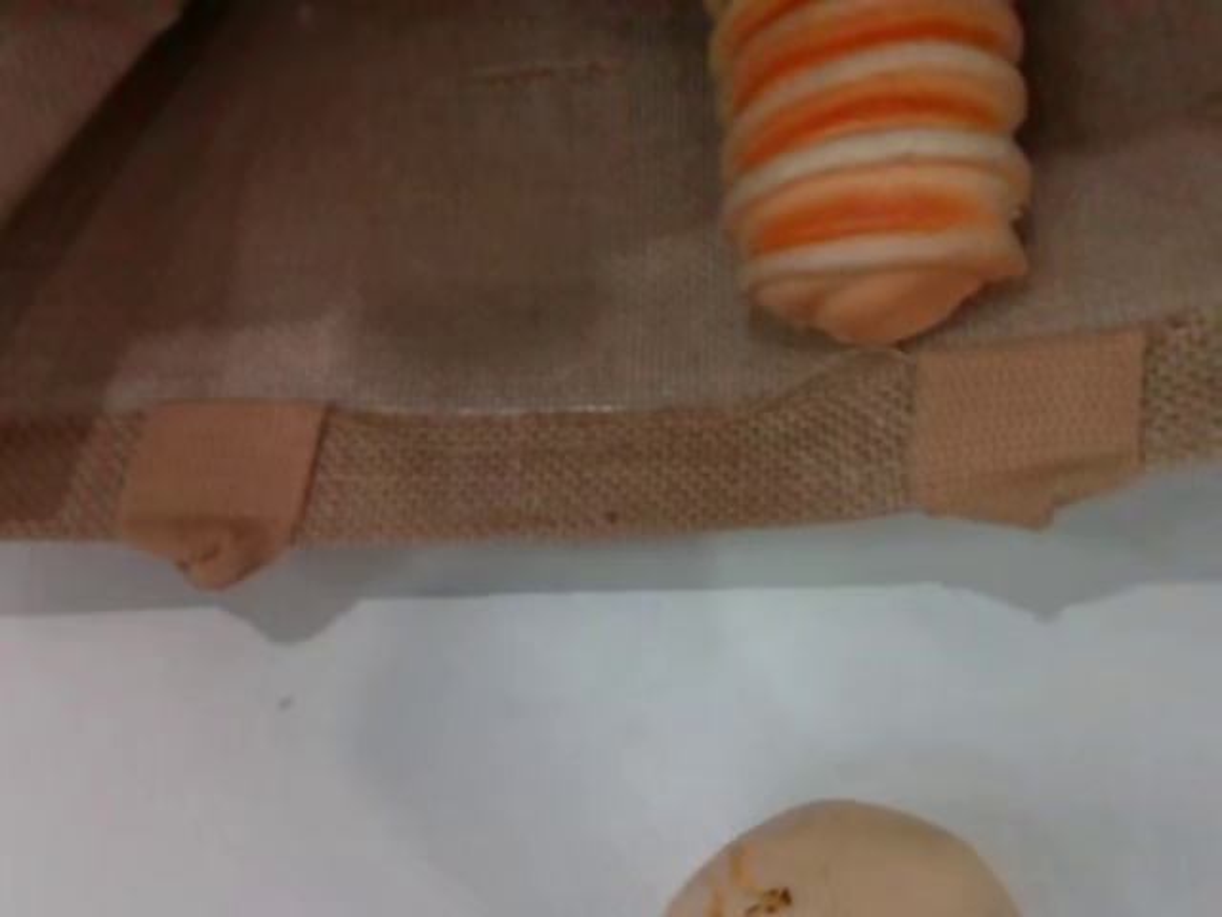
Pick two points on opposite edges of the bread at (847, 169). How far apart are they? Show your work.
Physical size ≈ 5.8 cm
Edge pixels: (722, 176), (1025, 160)
Size in pixels = sqrt((1025 - 722)^2 + (176 - 160)^2) = 303 px
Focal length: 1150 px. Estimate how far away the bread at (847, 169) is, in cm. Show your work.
Depth = focal length * physical size / size in pixels = 1150 * 5.8 / 303 = 22.0 cm
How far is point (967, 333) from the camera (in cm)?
22.6
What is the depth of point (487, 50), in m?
0.299
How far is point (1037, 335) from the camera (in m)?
0.221
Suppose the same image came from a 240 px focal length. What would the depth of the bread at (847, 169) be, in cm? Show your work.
Depth = focal length * physical size / size in pixels = 240 * 5.8 / 303 = 4.6 cm
